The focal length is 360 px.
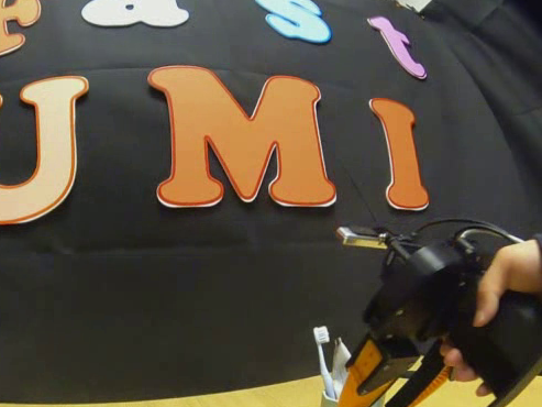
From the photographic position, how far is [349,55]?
0.924 meters

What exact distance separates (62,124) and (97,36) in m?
0.257

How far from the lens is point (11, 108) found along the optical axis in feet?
1.720

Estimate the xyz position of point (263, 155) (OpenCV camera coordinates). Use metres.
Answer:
(-0.011, -0.110, 0.728)

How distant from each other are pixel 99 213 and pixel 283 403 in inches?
20.87

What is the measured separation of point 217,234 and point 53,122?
1.288ft

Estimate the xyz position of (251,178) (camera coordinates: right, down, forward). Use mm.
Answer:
(-37, -55, 707)

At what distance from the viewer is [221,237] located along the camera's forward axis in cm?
66.5

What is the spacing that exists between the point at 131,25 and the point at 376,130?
64.5cm

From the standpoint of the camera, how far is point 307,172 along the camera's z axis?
2.534ft

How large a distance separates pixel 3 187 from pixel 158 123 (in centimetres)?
32.4

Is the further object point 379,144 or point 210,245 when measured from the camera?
point 379,144

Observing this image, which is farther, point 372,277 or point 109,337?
point 372,277

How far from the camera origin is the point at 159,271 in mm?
603

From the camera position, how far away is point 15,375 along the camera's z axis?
444mm

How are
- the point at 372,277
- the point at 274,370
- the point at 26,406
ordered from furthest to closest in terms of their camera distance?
the point at 372,277 → the point at 274,370 → the point at 26,406

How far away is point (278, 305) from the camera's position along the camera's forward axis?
703 mm

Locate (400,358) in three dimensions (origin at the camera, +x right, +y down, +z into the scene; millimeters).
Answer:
(129, 135, 273)

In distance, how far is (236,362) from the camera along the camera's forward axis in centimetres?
65.2

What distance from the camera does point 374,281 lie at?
2.737 ft

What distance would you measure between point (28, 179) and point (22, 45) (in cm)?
35.8

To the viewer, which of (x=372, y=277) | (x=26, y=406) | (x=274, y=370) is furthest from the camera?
(x=372, y=277)

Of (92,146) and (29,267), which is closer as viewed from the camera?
(29,267)
